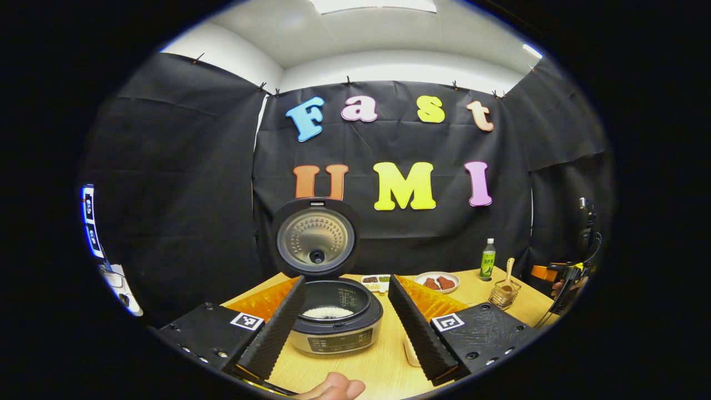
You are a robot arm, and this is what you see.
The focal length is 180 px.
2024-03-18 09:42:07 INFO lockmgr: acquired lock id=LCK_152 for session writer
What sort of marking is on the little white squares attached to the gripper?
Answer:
They have black-and-white square marker patterns, like the tags used for camera tracking.
How far from the camera would you say the surface at [354, 194] is? Reply in plain English.
Answer:
Judging by eye, the surface at [354, 194] is 39.4 in from the camera.
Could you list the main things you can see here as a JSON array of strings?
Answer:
["rice cooker", "table", "gripper jaws", "green bottle", "plate of reddish-brown food", "small basket", "colourful letters", "black curtains", "ceiling light", "fingers"]
Which has the larger depth value, the rice cooker at [337, 324] or the surface at [344, 206]? Reply in plain English.
Answer:
For the rice cooker at [337, 324] versus the surface at [344, 206], the deeper object is the surface at [344, 206].
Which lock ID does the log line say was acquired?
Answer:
LCK_152
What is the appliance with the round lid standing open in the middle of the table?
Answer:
It is a rice cooker.
Which one is deeper in the image, the surface at [469, 247] or the surface at [246, 308]? Reply in plain English.
Answer:
Comparing how far the surface at [246, 308] and the surface at [469, 247] are from the camera, the farther is the surface at [469, 247].
